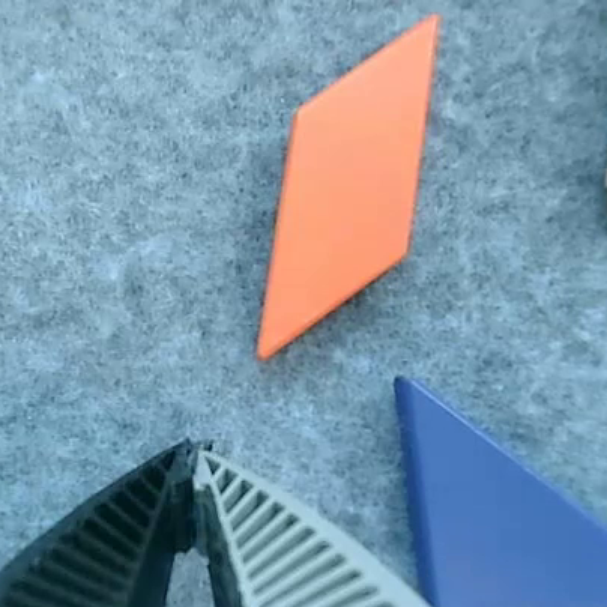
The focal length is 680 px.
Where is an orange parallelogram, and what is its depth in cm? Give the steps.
Position in the image: (347, 196)
Edges: (284, 177), (415, 197)
Apparent size = √((415 − 284)² + (197 − 177)²) = 133 px
True size ≈ 2.4 cm
Depth = focal length × true size / apparent size = 680 × 2.4 / 133 = 12.3 cm
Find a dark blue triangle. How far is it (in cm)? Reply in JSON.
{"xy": [508, 549], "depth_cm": 12.0}
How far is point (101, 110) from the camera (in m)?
0.137
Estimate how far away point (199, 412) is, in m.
0.132
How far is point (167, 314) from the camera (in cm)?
13.4
